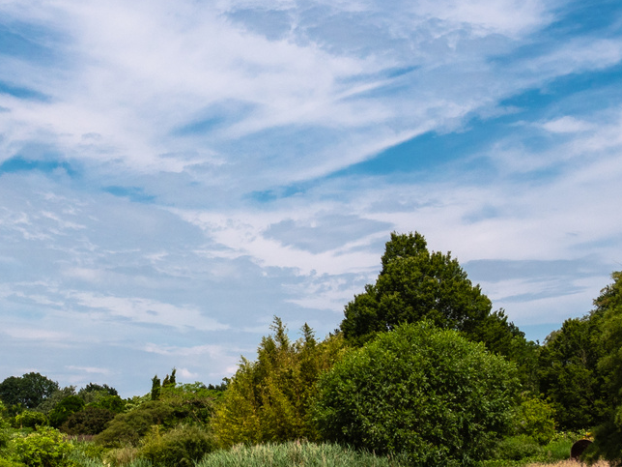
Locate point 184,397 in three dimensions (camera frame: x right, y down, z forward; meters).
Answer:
(-6.50, 8.46, 46.70)

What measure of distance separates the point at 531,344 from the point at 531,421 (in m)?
18.8

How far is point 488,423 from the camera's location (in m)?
23.9

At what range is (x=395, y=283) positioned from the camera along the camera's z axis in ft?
131

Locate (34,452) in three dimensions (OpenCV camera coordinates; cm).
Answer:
(-830, 656, 2668)

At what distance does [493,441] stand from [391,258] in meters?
17.8

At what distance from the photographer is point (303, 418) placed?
92.5 feet

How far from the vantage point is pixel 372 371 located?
78.6ft

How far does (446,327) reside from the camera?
1506 inches

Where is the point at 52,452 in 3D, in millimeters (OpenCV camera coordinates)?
(-7963, 6740, 27467)

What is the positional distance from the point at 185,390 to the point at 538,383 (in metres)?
18.8

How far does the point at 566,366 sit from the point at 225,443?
22.7 meters

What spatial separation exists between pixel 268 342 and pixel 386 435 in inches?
319

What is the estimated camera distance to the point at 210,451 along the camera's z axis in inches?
1244

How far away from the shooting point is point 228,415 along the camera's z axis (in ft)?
99.8

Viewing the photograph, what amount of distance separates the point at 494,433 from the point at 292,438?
22.0 feet

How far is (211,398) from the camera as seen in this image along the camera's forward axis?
136 ft

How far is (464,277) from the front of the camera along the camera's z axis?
1617 inches
